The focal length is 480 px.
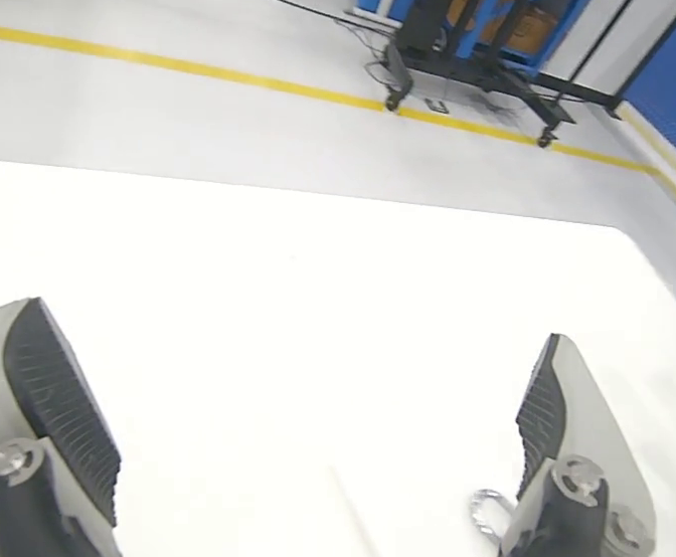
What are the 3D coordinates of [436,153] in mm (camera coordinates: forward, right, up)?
(2186, 431, 549)

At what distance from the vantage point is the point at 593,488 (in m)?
0.081

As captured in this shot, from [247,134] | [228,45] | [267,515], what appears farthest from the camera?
[228,45]

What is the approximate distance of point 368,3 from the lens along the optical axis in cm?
301.4

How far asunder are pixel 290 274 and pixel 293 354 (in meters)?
0.085

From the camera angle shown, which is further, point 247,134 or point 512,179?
point 512,179

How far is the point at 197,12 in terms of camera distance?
2.252 meters

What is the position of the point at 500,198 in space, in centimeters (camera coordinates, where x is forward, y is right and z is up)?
(214.3, 70.2, 34.4)

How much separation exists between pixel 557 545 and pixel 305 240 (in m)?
0.422

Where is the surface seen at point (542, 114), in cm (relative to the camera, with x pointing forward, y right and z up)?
(262.9, 107.7, 86.4)

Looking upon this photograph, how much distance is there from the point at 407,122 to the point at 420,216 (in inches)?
72.14

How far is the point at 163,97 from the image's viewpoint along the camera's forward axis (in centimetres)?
172.6

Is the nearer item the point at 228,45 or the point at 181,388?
the point at 181,388

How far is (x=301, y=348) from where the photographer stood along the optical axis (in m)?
0.398

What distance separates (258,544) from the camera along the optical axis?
290mm

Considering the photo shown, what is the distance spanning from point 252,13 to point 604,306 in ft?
7.936

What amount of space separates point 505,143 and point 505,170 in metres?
0.276

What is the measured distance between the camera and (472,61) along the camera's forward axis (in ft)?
8.838

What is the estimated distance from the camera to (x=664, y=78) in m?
3.113

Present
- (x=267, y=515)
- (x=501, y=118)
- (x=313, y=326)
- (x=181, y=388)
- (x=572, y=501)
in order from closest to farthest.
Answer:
(x=572, y=501) → (x=267, y=515) → (x=181, y=388) → (x=313, y=326) → (x=501, y=118)

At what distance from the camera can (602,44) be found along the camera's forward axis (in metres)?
3.025

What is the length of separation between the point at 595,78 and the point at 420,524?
3.626m

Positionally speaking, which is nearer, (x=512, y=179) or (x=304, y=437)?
(x=304, y=437)
